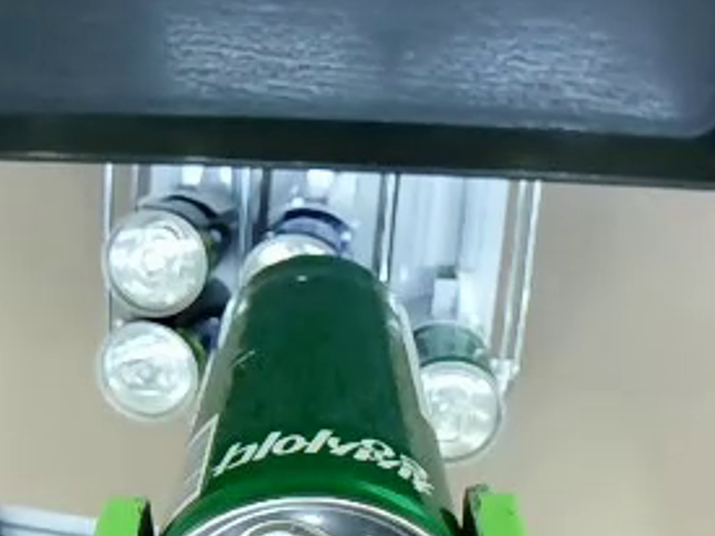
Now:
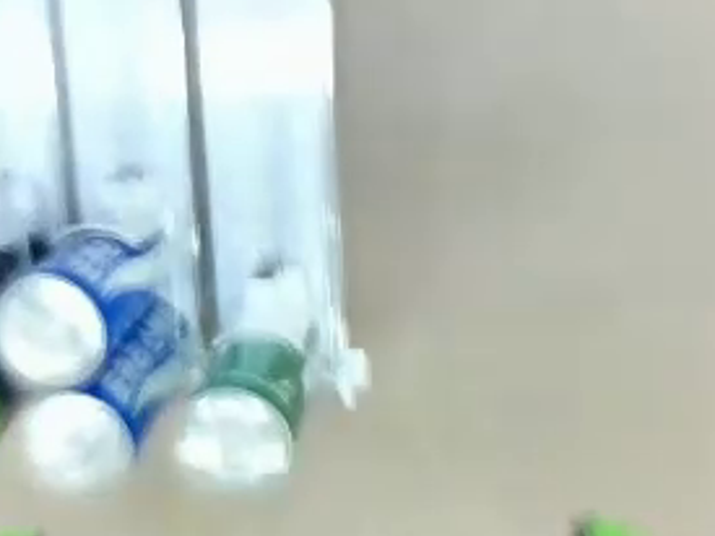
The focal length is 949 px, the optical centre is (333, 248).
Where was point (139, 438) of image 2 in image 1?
hidden
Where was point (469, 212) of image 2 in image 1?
[623, 246]
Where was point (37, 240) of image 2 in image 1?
[230, 219]
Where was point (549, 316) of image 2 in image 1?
[676, 347]
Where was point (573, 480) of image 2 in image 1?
[672, 500]
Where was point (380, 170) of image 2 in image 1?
[553, 199]
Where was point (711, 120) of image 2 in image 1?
out of view
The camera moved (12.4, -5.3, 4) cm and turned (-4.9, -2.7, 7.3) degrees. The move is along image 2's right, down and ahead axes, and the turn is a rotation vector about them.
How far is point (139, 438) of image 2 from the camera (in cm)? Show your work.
Match in image 1: hidden, so can't triangulate
Estimated depth ≈ 41.0 cm
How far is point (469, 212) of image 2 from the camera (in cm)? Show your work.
Match in image 1: (623, 246)
Lens distortion: too large to triangulate
Estimated depth ≈ 50.4 cm
